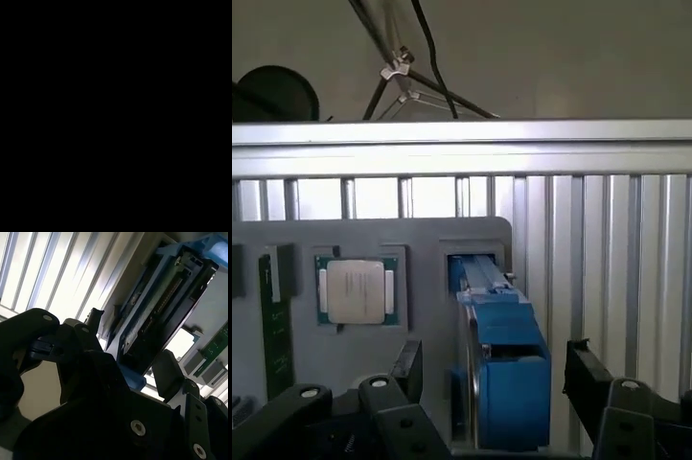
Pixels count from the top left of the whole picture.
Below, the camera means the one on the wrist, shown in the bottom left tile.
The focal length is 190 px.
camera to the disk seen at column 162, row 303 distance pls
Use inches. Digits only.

3.6

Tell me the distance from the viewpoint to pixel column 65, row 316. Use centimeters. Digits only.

26.5

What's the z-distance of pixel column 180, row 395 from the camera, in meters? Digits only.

0.107

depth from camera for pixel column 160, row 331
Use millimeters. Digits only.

98

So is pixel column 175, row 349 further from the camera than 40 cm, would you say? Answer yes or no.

No.

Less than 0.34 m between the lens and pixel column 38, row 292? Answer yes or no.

Yes.

